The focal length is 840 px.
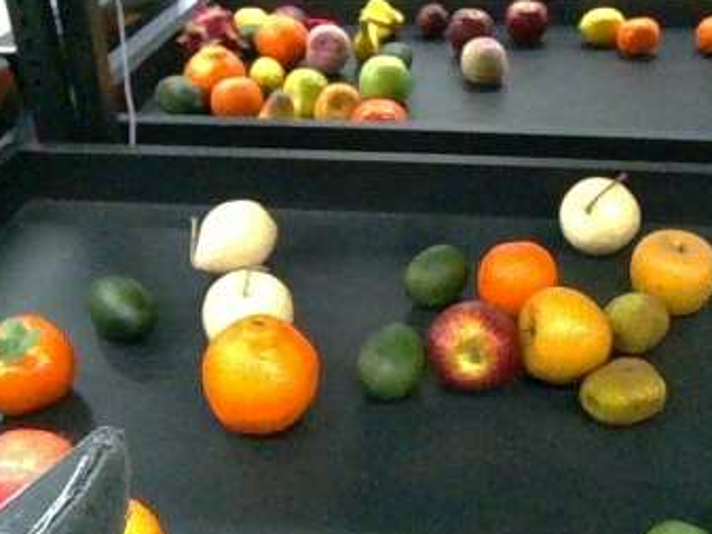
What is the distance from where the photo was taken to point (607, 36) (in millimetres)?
1689

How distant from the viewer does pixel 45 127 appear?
1.116m

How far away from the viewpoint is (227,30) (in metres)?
1.660

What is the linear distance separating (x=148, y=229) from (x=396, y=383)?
0.433 m

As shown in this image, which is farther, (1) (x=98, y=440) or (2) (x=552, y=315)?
(2) (x=552, y=315)

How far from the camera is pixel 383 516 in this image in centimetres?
63.3

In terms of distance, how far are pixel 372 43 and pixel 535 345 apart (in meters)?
1.074

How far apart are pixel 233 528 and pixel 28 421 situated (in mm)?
233

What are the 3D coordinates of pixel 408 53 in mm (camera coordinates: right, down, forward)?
(100, -403, 1588)

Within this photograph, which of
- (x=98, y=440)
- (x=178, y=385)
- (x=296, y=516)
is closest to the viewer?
(x=98, y=440)

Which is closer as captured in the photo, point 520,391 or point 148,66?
point 520,391

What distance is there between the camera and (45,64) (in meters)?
1.067

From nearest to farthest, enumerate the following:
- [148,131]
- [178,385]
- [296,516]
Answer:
[296,516] → [178,385] → [148,131]

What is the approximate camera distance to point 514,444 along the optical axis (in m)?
0.691

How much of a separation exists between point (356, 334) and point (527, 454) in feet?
0.738

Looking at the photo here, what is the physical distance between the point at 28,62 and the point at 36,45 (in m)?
0.028

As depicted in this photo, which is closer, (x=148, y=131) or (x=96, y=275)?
(x=96, y=275)

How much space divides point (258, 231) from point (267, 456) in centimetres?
31.5

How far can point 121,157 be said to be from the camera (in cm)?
107.9

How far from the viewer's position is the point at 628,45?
1626mm

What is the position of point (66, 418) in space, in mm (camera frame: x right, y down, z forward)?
(-252, 133, 743)

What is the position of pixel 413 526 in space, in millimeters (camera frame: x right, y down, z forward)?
(43, 194, 624)

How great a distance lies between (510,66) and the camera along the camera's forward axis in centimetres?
159.0
